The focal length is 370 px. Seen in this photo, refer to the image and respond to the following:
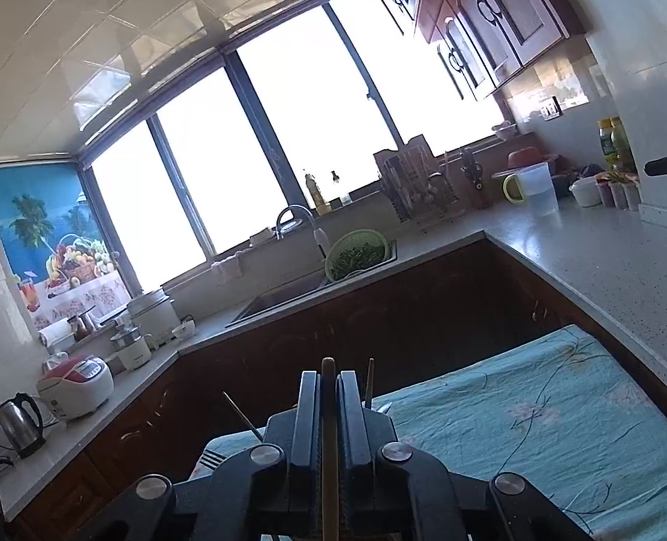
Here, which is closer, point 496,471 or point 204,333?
point 496,471

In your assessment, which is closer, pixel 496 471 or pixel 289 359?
pixel 496 471

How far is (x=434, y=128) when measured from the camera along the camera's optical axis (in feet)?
5.78

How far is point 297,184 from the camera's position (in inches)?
74.24

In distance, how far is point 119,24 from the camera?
1110mm

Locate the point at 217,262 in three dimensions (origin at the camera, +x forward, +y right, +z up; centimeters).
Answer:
(203.7, -66.1, 5.1)

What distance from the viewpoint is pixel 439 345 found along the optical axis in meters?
1.29

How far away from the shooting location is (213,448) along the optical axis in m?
0.60

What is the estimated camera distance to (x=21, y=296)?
4.357ft

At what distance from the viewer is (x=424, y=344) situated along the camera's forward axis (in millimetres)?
1301

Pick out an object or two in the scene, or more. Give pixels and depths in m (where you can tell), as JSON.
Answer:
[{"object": "chopstick", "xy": [330, 474]}, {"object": "rice cooker", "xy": [77, 384], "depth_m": 1.017}, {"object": "kettle", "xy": [20, 423], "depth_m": 0.870}]

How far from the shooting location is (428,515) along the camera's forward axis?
53 mm

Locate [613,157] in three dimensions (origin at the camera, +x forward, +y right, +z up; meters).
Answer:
(0.837, 0.845, 0.350)

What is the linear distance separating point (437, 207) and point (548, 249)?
0.81 metres

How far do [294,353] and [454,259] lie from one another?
692mm

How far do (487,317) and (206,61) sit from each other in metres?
1.95

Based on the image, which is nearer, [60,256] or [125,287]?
[60,256]

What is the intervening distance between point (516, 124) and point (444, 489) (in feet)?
6.22
